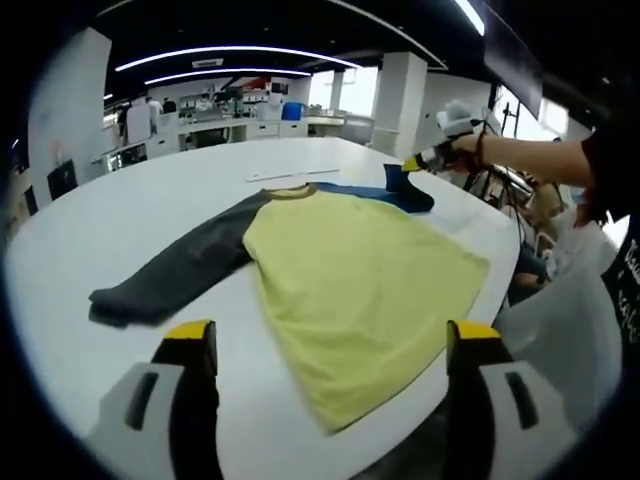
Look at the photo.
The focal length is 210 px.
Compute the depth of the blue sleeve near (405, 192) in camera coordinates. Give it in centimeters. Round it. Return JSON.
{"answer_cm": 50}
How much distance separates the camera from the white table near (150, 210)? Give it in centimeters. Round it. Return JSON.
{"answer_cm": 35}
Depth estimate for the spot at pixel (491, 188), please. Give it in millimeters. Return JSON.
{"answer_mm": 1713}
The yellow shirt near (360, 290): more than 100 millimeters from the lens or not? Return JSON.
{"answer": true}
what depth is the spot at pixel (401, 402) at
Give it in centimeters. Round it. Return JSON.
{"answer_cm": 14}
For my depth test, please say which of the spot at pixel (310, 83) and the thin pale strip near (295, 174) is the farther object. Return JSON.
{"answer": "spot at pixel (310, 83)"}
